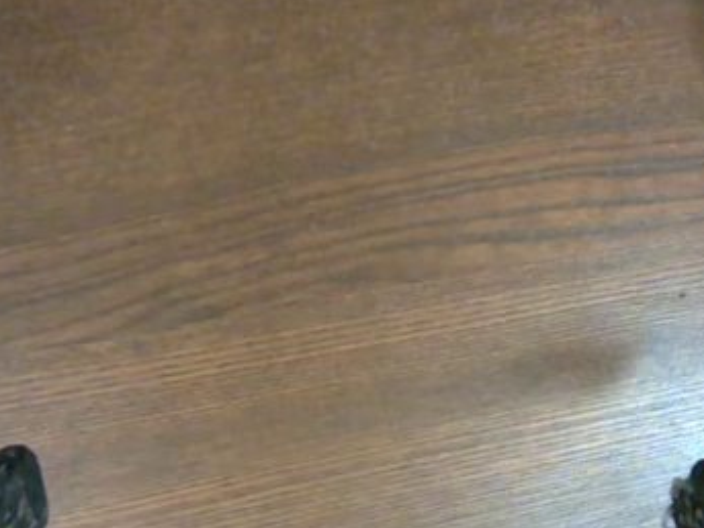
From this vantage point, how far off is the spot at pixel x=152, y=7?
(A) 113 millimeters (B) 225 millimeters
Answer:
(B) 225 millimeters
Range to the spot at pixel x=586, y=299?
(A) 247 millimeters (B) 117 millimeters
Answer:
(A) 247 millimeters
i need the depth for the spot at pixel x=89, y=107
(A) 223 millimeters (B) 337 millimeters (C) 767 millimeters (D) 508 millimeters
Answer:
(A) 223 millimeters
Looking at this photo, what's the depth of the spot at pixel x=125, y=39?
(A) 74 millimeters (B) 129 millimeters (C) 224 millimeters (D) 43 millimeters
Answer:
(C) 224 millimeters
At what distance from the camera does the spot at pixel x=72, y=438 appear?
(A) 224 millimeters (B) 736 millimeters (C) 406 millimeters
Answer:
(A) 224 millimeters
